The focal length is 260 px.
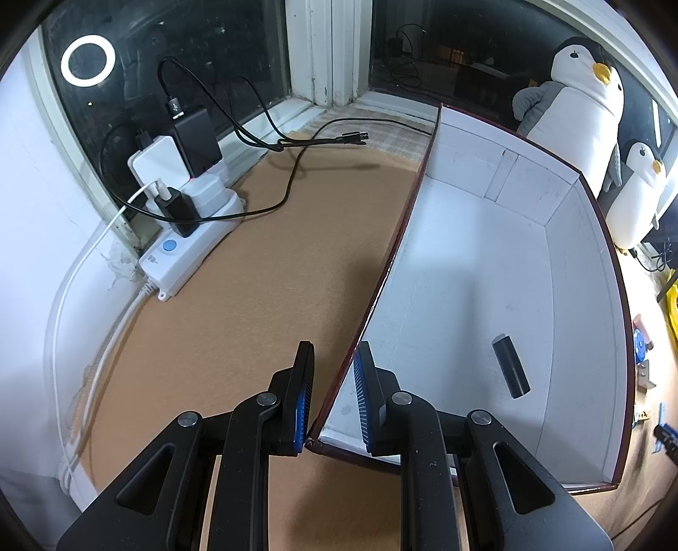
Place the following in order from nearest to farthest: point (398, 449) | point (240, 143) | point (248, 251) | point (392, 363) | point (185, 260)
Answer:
point (398, 449) → point (392, 363) → point (185, 260) → point (248, 251) → point (240, 143)

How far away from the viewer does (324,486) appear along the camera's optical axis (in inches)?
5.53

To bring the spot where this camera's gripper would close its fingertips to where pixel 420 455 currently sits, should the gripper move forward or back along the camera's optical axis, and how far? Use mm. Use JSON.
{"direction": "back", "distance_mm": 76}

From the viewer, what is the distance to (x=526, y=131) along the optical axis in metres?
0.254

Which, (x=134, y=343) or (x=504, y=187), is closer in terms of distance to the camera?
(x=134, y=343)

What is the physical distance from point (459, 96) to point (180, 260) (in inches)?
27.05

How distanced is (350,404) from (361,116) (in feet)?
1.458

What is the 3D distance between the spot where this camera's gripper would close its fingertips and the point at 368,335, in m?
0.071

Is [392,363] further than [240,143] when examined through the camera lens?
No

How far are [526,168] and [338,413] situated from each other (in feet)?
1.036

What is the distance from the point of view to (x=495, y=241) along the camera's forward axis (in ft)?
0.808

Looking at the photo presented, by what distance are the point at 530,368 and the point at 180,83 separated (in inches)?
18.45

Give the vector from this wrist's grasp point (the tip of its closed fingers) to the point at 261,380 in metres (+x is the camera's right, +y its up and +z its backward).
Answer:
(-0.054, -0.040, -0.050)

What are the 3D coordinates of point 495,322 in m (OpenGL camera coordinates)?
(0.145, -0.037, -0.199)

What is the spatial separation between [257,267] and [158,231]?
0.134 meters

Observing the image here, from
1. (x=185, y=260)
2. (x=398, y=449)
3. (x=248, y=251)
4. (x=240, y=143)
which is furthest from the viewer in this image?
(x=240, y=143)

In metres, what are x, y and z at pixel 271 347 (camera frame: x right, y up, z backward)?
(-0.048, -0.051, -0.194)

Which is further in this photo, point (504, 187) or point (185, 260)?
point (504, 187)

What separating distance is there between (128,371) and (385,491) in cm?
23.9

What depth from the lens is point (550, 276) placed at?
224mm

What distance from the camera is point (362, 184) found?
291mm

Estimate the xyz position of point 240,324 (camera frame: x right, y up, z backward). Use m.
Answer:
(-0.077, -0.036, -0.203)

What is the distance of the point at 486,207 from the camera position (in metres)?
0.274

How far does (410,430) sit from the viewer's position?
6.4cm

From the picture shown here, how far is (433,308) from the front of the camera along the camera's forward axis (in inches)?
8.18

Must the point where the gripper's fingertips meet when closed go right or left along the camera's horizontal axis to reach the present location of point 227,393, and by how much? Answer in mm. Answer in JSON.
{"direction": "left", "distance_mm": 80}

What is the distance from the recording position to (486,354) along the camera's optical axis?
18.5 cm
